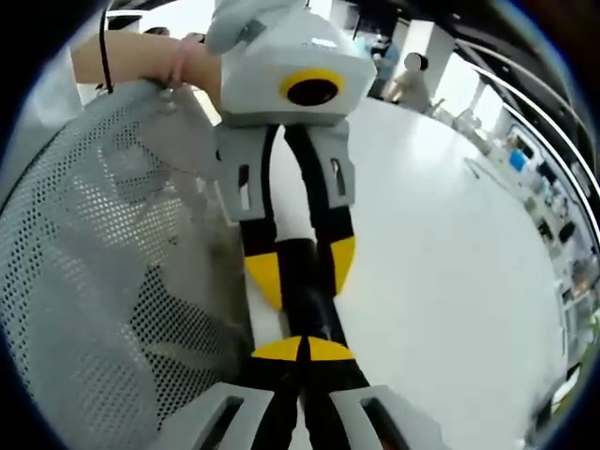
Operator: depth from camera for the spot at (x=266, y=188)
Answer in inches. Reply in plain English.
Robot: I'd estimate 4.7 inches.
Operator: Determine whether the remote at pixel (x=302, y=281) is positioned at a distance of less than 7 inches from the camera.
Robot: yes
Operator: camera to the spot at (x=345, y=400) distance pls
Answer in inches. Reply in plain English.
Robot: 1.7 inches, roughly.
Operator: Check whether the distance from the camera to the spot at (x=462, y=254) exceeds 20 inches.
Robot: no
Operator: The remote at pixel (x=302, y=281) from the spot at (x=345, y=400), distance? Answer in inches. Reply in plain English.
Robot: roughly 4.1 inches
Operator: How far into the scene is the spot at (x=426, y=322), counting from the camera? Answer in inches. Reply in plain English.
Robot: Its depth is about 5.9 inches.
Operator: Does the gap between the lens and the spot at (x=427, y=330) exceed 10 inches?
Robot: no
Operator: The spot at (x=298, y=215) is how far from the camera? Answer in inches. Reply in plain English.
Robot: 7.8 inches from the camera.
